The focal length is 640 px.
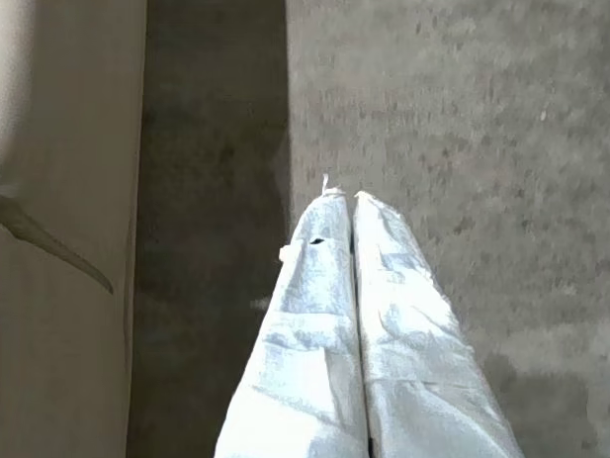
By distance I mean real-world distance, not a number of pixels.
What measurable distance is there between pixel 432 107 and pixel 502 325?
0.251 metres

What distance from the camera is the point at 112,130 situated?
0.443 meters

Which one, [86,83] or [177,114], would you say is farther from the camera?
[177,114]

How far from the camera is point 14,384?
0.911 ft

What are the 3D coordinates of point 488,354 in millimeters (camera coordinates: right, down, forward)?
(183, 126, 643)

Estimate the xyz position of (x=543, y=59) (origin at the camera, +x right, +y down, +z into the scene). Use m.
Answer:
(0.269, -0.191, 0.738)

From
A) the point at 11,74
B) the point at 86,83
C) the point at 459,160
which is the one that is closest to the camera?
the point at 11,74

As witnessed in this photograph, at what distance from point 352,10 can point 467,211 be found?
27.3 cm

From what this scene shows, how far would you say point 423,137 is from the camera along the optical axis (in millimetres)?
713

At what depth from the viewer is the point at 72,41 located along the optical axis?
34.6 cm

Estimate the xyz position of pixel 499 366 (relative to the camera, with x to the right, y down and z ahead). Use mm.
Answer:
(194, 138, 642)

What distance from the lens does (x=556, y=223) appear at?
685 millimetres

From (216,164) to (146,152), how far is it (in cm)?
7.9

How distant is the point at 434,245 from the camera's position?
26.59 inches

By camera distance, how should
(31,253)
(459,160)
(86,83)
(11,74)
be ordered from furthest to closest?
(459,160) > (86,83) > (31,253) > (11,74)

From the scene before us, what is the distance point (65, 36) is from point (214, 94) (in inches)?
15.68

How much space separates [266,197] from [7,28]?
1.395 ft

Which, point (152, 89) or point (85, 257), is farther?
point (152, 89)

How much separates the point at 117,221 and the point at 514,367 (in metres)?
0.417

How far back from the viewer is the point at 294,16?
0.756 metres

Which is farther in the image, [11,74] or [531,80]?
[531,80]

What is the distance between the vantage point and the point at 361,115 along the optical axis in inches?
28.40

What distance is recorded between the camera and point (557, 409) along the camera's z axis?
2.072 ft
